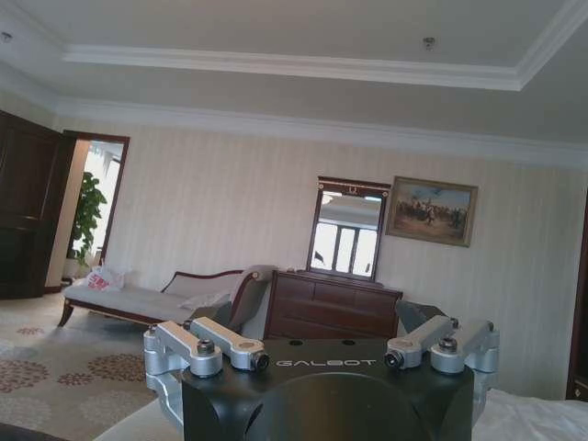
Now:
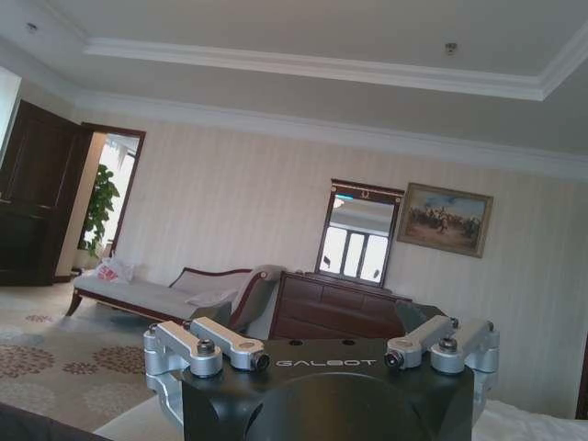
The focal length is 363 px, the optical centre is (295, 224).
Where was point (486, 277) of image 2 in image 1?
[474, 265]
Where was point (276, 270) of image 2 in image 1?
[267, 270]
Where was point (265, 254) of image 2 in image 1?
[255, 254]
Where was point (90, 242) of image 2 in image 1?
[79, 250]
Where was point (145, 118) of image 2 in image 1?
[129, 123]
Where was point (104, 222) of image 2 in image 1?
[92, 230]
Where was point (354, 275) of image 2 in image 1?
[346, 270]
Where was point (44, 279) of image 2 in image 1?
[34, 291]
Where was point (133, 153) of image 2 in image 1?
[118, 159]
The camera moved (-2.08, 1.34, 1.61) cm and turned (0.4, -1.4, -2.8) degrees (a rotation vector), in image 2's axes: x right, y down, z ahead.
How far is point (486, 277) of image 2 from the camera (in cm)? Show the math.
Match in image 1: (474, 265)
Lens distortion: small
Without the rotation = (474, 265) rotated by (-0.4, 1.4, 2.8) degrees = (483, 277)
Parallax in x = 483 - 486 = -3 px, too small to triangulate
Depth ≈ 338.4 cm
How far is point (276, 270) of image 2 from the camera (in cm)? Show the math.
Match in image 1: (267, 270)
Lens distortion: small
Without the rotation = (267, 270) rotated by (-0.4, 1.4, 2.8) degrees = (274, 271)
Parallax in x = 274 - 276 = -2 px, too small to triangulate
Depth ≈ 318.8 cm
